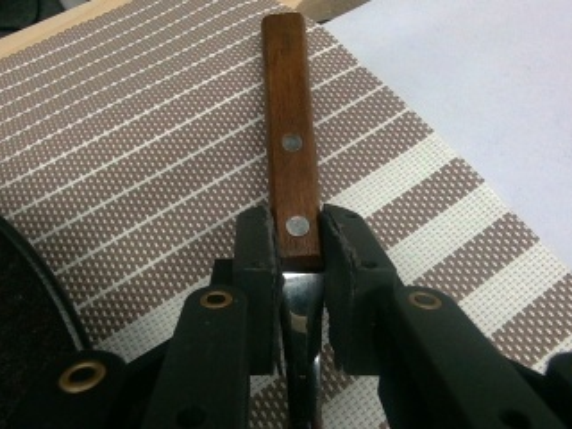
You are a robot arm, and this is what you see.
Looking at this photo, what's the depth of the point at x=256, y=122? Tell me briefly.
5.2 in from the camera.
Looking at this photo, what's the depth of the point at x=429, y=254? Tell me briefly.
4.6 in from the camera.
Looking at this photo, what's the depth of the point at x=111, y=138? Tell me briefly.
5.1 in from the camera.
Looking at this photo, what's the depth of the point at x=217, y=143? Tell me briefly.
5.1 in from the camera.
Looking at this photo, what's the depth of the point at x=317, y=215? Tell me briefly.
3.7 in from the camera.
Looking at this photo, what's the depth of the point at x=515, y=24? Tell me briefly.
6.1 in from the camera.
How far away does the point at x=437, y=104 sit from the point where this was shot? Tell me briefly.
I'd say 5.4 in.
Estimate the real-world distance between the point at x=317, y=215 and the point at x=429, y=254. Tell me briefly.
Best guess: 1.7 in.
